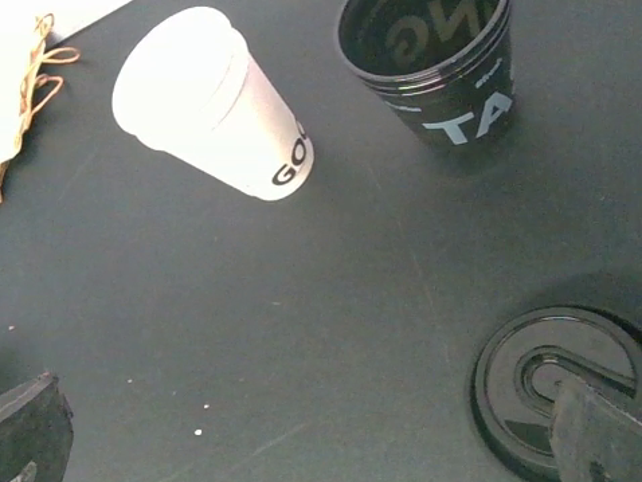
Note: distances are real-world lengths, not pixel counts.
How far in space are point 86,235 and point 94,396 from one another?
155 millimetres

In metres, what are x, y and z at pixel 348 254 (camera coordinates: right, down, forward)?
(0.018, 0.009, 0.349)

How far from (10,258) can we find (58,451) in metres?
0.525

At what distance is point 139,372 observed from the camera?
15.65 inches

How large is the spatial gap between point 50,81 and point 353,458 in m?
0.571

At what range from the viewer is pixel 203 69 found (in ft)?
0.953

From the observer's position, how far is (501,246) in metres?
0.305

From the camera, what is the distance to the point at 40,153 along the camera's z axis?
0.575 m

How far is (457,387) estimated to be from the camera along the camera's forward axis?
11.44 inches

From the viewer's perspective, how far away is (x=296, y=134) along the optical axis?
362mm

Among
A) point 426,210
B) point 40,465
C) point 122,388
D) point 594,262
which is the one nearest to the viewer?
point 40,465

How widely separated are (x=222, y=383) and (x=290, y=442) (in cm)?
6.6

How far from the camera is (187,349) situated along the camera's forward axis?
38.4 cm

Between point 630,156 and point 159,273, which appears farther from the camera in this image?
point 159,273

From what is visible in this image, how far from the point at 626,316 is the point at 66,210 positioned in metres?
0.482

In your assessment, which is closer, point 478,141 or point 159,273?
point 478,141

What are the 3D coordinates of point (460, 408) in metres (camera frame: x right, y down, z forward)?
(0.074, 0.089, 0.286)

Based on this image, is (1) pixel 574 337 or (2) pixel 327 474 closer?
(1) pixel 574 337

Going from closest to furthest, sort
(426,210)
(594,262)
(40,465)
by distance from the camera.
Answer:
(40,465) → (594,262) → (426,210)

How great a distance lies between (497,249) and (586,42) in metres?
0.142

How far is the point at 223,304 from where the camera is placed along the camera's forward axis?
15.06 inches

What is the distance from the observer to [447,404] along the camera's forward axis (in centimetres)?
28.9

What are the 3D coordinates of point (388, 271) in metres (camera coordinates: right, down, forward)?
(0.042, 0.019, 0.332)
